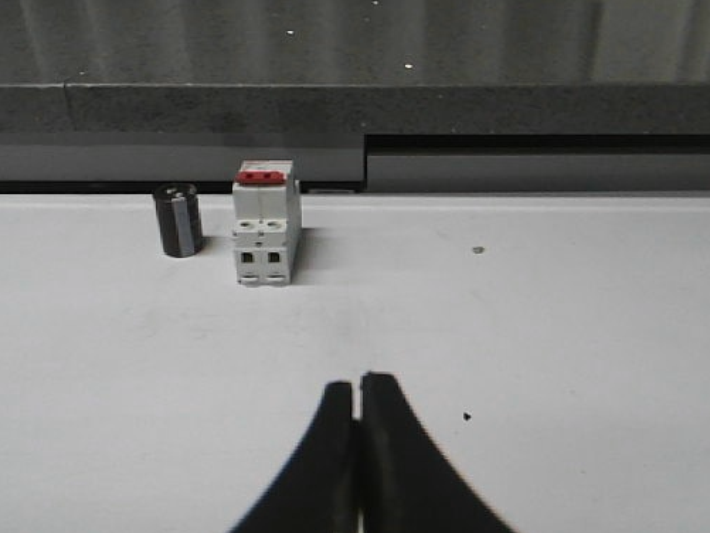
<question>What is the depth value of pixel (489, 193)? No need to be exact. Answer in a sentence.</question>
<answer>From where the picture was taken, pixel (489, 193) is about 0.57 metres away.</answer>
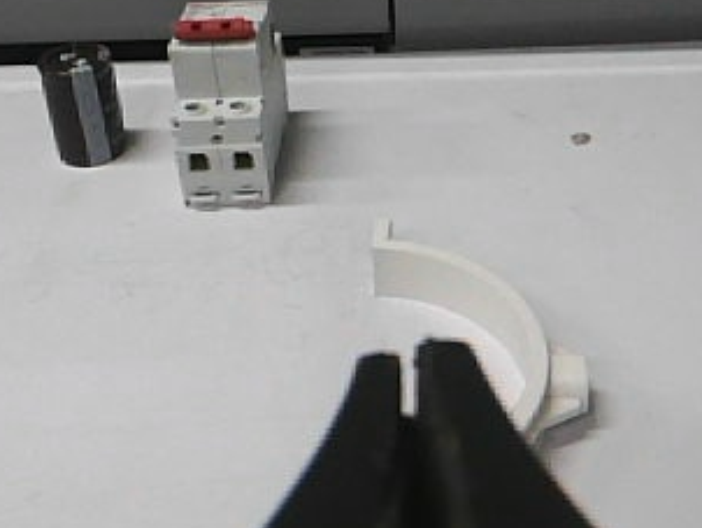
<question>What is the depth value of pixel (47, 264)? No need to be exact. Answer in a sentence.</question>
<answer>From where the picture was taken, pixel (47, 264) is about 0.44 metres away.</answer>
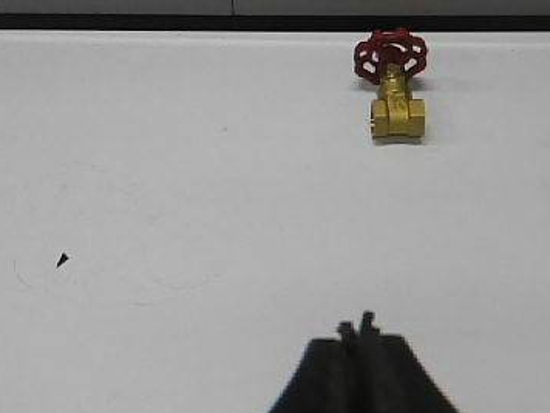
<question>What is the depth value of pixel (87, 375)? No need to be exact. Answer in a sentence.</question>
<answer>From where the picture was taken, pixel (87, 375) is about 0.38 metres away.</answer>
